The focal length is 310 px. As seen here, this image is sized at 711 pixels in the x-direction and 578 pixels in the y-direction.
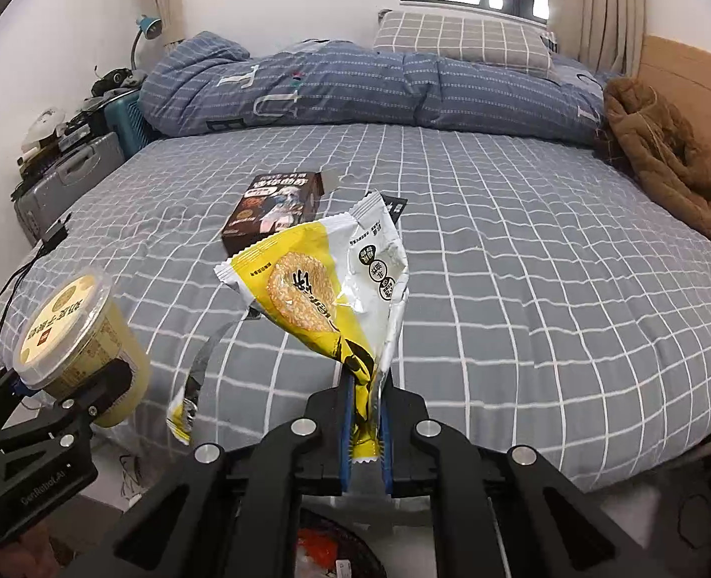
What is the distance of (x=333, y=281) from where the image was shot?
131 mm

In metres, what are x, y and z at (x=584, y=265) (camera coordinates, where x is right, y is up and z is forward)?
(0.299, 0.032, 0.321)

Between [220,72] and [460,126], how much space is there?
82.9cm

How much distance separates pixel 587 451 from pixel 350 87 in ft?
2.940

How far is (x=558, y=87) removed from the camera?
25.40 inches

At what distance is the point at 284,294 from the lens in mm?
114

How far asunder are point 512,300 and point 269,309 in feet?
0.831

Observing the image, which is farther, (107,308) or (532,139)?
(532,139)

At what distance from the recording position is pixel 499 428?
0.197m

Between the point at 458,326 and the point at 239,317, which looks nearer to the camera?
the point at 458,326

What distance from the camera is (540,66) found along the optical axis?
0.640 m

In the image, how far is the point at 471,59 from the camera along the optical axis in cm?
71.6

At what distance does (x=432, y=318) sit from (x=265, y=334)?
14.9 cm

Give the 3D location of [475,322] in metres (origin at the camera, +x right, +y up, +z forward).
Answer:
(0.108, -0.030, 0.260)

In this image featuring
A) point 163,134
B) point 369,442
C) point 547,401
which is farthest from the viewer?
point 163,134

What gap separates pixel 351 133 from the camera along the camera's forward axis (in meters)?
0.735

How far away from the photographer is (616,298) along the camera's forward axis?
0.274 metres

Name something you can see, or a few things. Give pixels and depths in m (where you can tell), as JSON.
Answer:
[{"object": "torn strip", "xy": [196, 367]}, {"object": "yellow snack wrapper", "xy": [321, 287], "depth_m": 0.125}]
